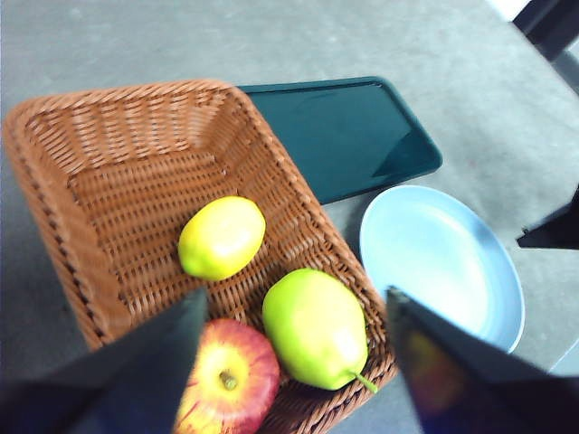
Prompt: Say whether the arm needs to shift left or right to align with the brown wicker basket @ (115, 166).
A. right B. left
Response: B. left

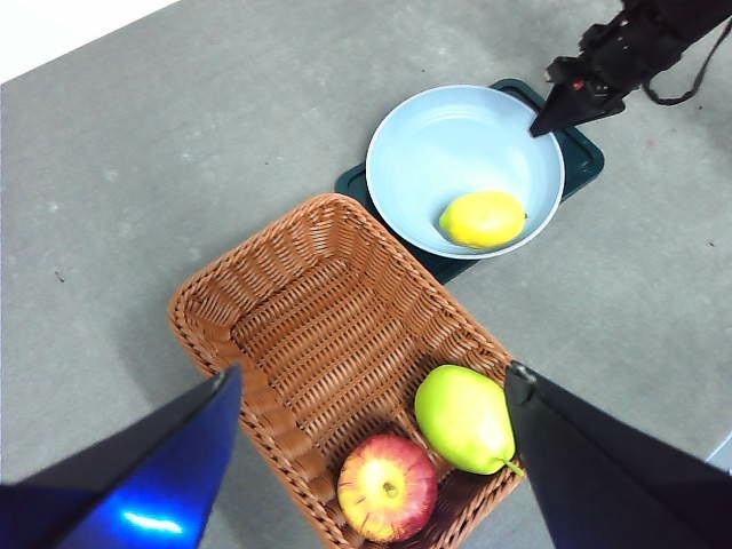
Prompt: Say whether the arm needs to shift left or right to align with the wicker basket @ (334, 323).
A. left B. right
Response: A. left

